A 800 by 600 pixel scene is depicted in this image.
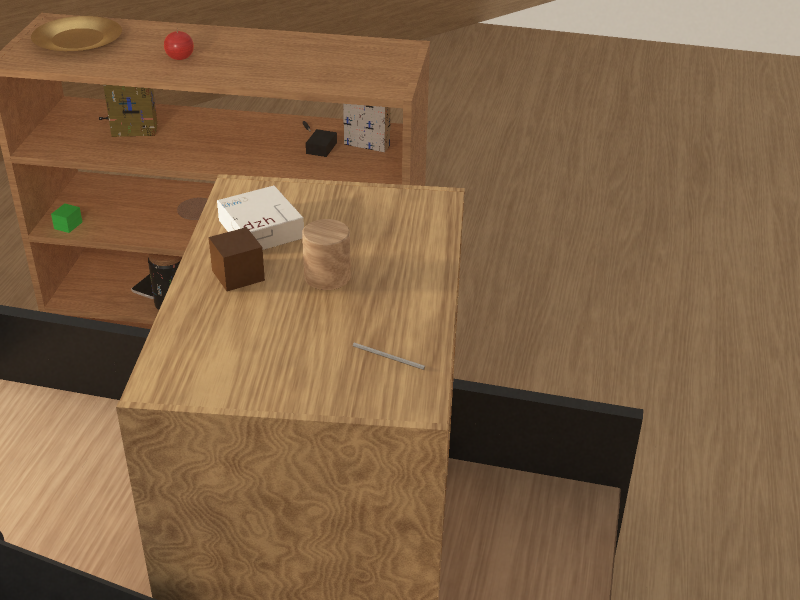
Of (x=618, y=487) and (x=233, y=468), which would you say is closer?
(x=233, y=468)

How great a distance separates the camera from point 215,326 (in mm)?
1048

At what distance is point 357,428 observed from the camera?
3.095ft

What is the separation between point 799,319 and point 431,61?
7.093ft

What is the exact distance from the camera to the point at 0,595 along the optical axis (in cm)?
117.9

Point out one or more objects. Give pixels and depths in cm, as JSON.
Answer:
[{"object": "box", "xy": [262, 216], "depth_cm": 115.8}, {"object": "cylinder", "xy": [326, 254], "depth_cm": 107.1}]

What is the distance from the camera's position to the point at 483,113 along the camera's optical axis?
14.513 ft

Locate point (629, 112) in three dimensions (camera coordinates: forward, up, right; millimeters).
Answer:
(4451, 773, 947)

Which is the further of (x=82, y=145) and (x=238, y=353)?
(x=82, y=145)

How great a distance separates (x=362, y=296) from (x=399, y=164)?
1.31 m

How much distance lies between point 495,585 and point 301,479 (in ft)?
1.52

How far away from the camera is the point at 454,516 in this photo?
144.4cm

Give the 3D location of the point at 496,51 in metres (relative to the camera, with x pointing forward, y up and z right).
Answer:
(4.922, 1.133, 0.440)

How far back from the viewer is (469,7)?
510.4 centimetres

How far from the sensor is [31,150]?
239.0cm

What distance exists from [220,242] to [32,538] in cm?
56.7

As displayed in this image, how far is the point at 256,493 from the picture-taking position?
100.4 centimetres
